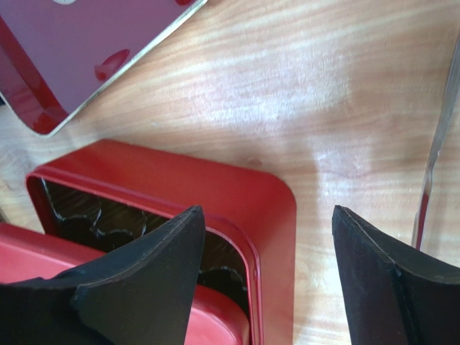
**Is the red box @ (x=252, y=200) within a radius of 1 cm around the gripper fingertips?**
no

